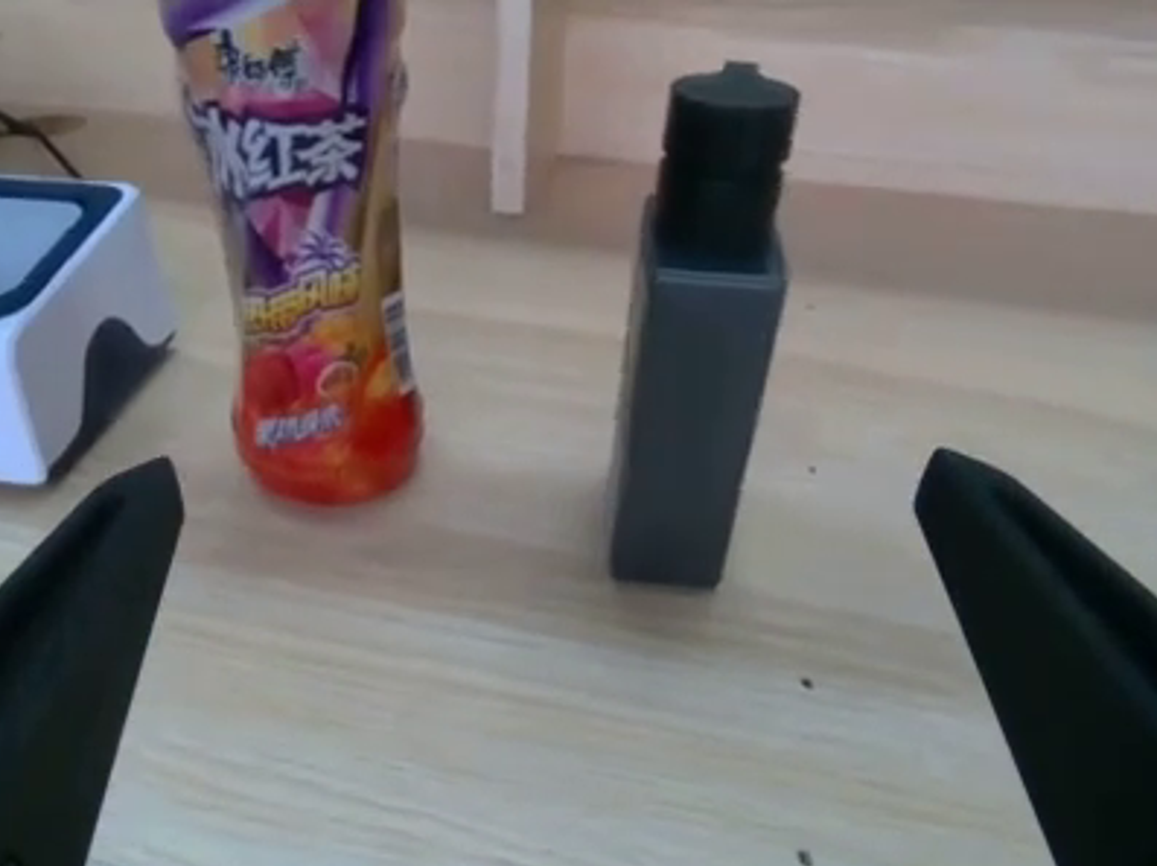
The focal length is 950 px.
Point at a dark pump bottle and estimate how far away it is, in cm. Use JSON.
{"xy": [712, 263], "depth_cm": 23.1}
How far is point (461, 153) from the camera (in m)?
0.595
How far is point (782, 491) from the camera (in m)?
0.331
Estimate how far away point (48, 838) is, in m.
0.082
